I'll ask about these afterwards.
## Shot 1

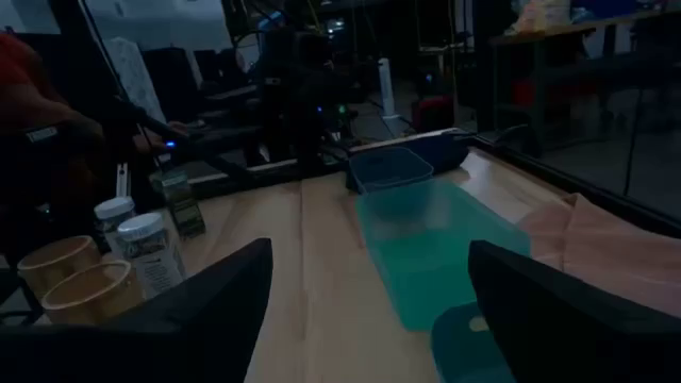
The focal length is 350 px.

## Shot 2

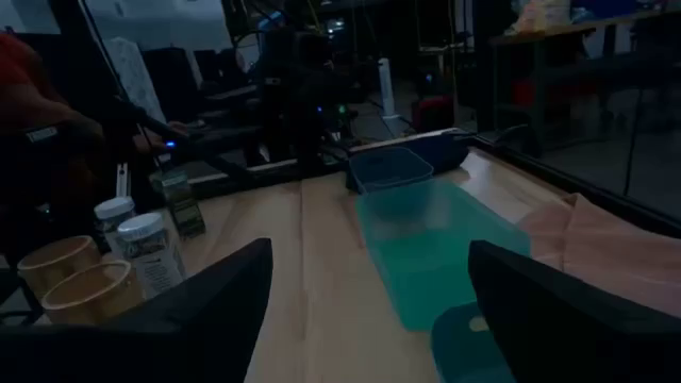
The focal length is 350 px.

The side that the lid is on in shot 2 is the left.
